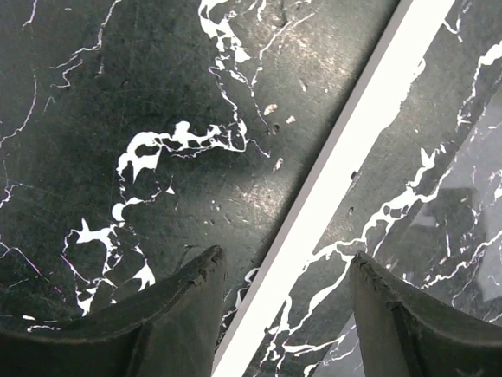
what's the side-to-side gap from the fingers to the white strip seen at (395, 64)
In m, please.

Measured sideways from the fingers, the position of the white strip seen at (395, 64) is 0.052 m right.

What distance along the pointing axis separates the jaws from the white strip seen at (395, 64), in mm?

Along the tool axis, the white strip seen at (395, 64) sits beyond the tool tip by 90 mm.

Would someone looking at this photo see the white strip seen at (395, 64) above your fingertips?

Yes.

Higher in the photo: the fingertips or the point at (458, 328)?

The fingertips are higher in the photo.

